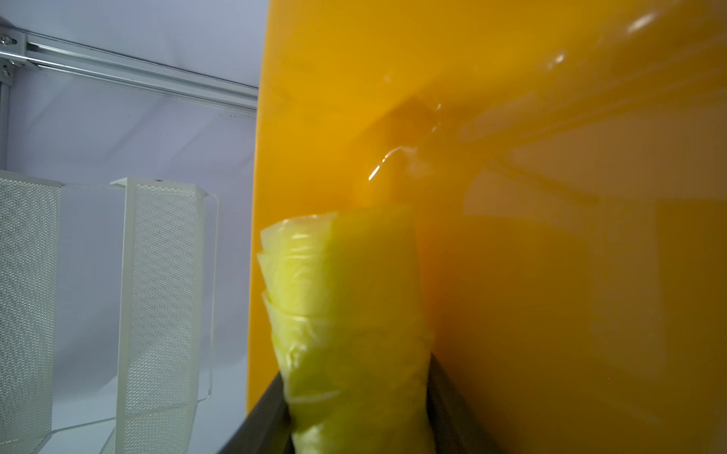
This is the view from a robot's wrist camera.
What is the distance between the camera and the point at <359, 433>, in centimetres? A rough figure will do. Don't use digits. -> six centimetres
Can you tell me which is farther away, the point at <153, 305> or the point at <350, 427>? -> the point at <153, 305>
How far off is the point at <79, 130> from whoever took this picture, in centimetres? A rough figure will do. Don't use digits. -> thirty-seven centimetres
